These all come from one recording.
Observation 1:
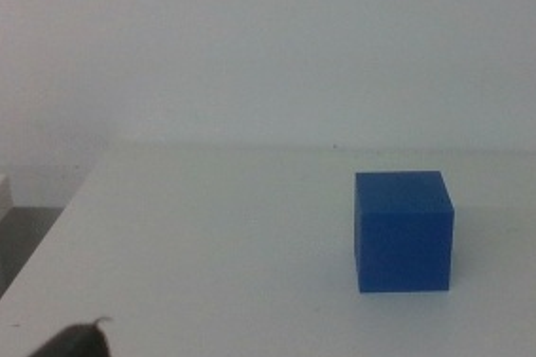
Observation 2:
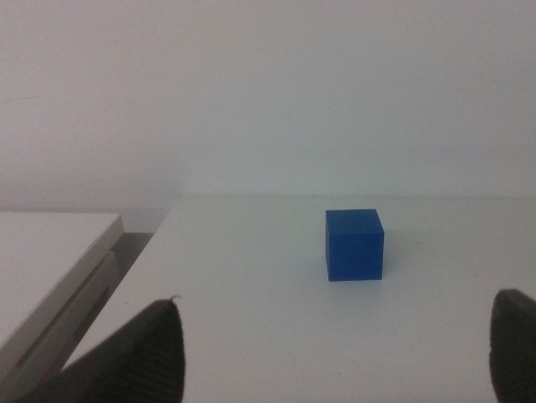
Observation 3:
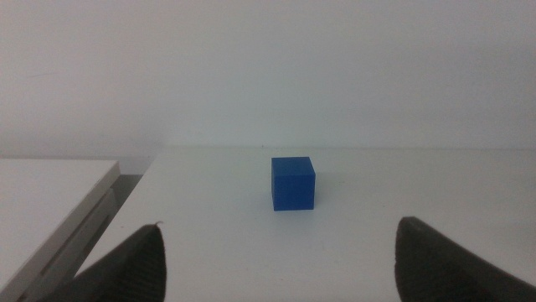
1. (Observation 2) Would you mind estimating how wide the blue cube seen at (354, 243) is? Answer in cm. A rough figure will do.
Approx. 5 centimeters.
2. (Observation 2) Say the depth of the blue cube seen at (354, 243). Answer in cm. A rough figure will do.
Approx. 44 centimeters.
